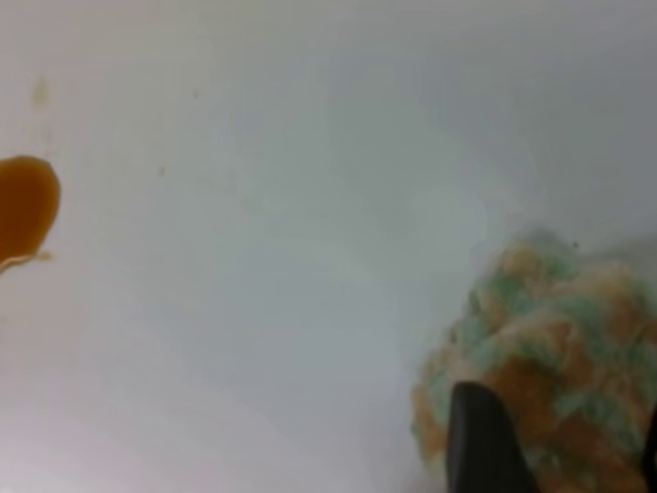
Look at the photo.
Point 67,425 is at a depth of 20.3 cm.
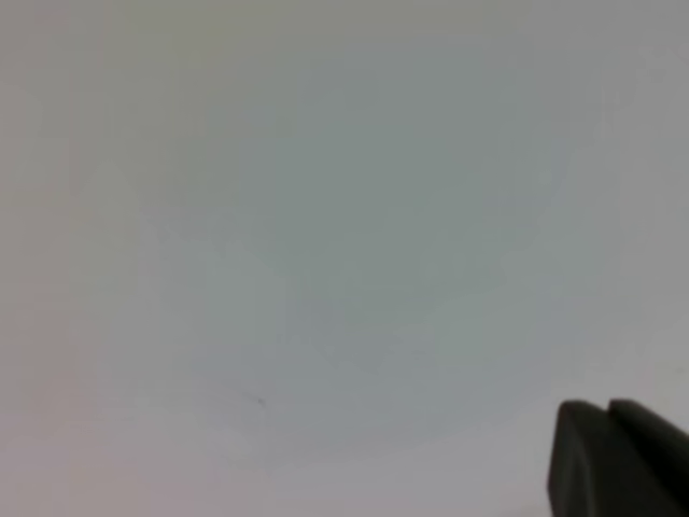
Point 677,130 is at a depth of 36.6 cm.
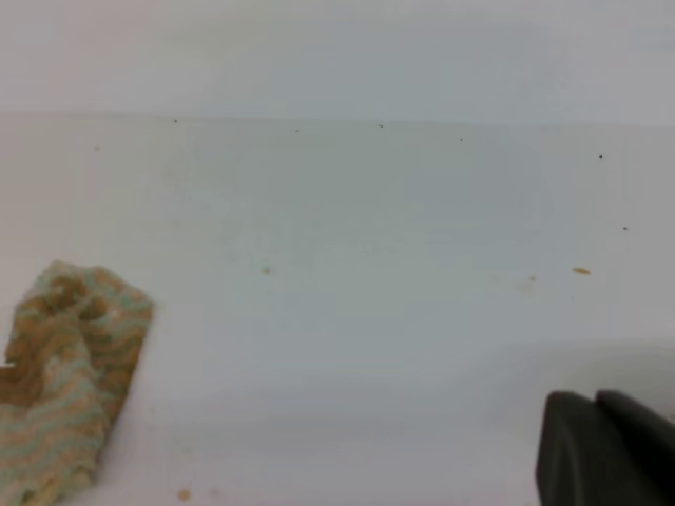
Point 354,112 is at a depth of 52.5 cm.
